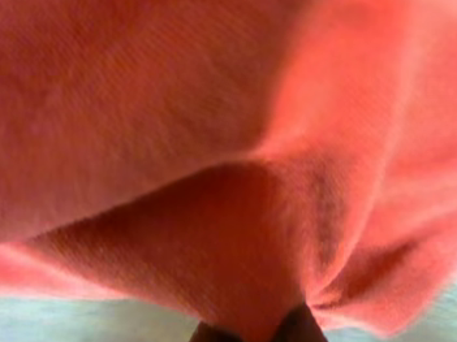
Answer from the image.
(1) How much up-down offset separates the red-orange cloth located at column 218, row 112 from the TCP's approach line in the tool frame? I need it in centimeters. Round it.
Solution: 4cm up
